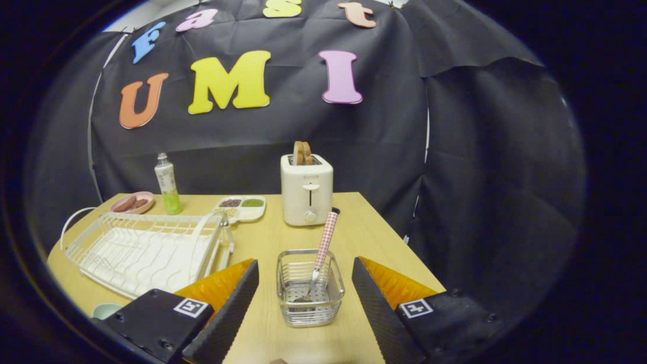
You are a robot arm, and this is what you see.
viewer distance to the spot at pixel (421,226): 87.3 cm
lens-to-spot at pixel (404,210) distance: 92.0 cm
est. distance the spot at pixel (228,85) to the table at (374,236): 78.5 cm
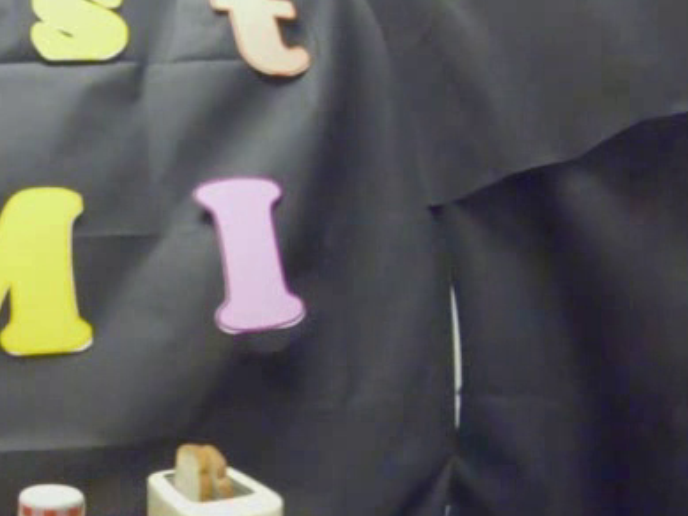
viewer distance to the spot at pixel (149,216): 92.2 cm
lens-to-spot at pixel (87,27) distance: 95.3 cm
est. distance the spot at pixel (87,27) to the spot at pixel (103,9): 6.9 cm
